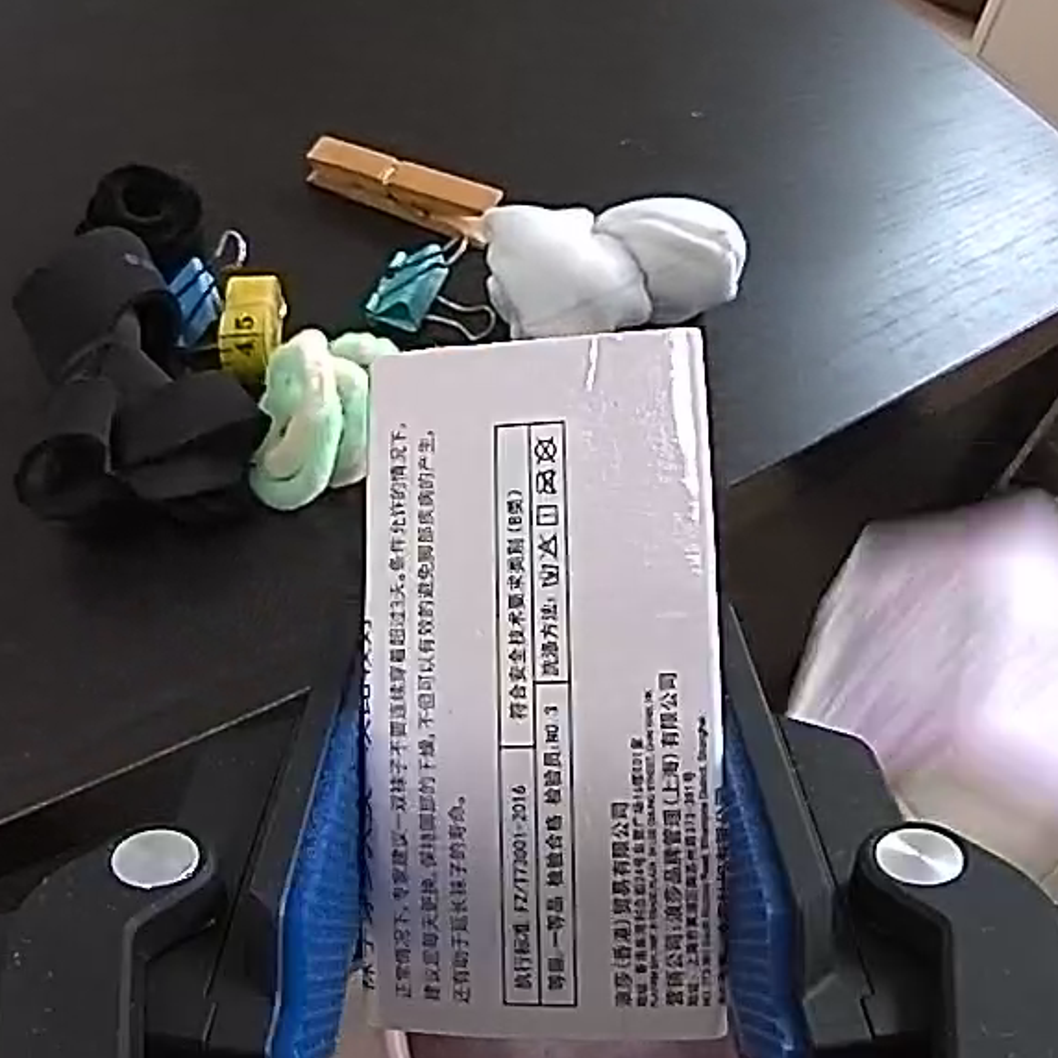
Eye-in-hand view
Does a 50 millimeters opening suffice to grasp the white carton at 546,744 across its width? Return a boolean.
True
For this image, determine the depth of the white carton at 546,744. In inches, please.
Approximately 3.8 inches.
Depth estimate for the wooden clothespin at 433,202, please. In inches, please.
Approximately 13.1 inches.
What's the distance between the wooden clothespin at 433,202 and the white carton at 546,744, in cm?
Approximately 25.2 centimeters.
